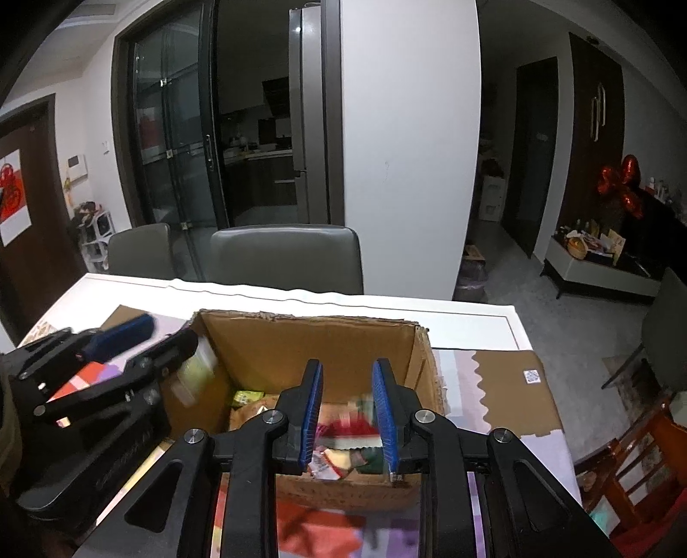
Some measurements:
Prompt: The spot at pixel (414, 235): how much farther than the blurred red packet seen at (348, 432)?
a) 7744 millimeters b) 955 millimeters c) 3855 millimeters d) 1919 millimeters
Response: b)

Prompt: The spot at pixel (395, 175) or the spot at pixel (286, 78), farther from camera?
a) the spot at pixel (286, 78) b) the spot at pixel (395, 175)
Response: a)

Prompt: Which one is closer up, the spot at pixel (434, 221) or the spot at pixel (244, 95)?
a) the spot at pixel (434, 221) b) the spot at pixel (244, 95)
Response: a)

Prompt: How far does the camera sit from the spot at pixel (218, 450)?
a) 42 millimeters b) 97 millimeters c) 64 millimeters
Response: c)

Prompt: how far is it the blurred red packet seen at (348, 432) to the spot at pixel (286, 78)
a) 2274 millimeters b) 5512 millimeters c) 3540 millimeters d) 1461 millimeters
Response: c)

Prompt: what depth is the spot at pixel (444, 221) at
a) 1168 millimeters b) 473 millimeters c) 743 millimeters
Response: a)

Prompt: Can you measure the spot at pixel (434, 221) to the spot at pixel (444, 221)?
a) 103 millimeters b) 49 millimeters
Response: b)

